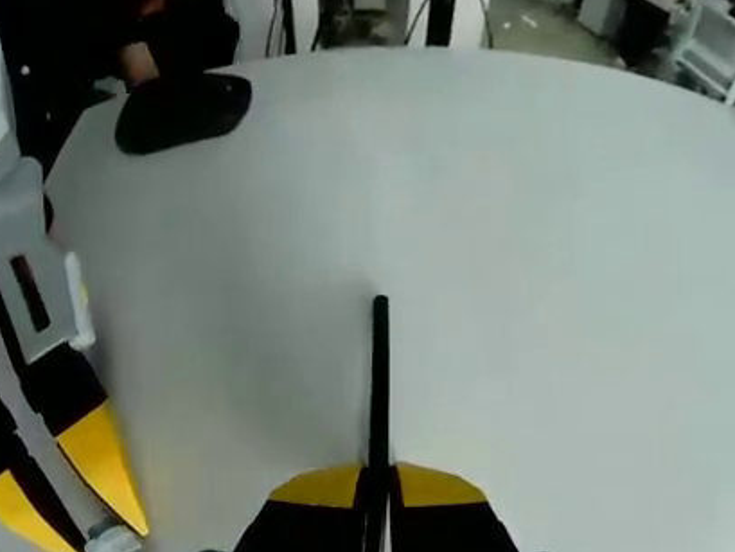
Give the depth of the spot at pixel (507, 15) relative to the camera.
About 2509 mm from the camera.
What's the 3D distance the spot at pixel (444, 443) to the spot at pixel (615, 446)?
I'd say 77 mm.
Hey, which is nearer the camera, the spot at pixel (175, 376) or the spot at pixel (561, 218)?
The spot at pixel (175, 376) sits closer.
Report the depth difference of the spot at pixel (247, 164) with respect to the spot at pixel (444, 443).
77 mm more distance.
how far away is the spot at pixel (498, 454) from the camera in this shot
About 124 mm from the camera.
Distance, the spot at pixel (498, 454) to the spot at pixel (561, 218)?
The distance is about 134 mm.
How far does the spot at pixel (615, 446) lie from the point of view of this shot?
Close to 123 mm.
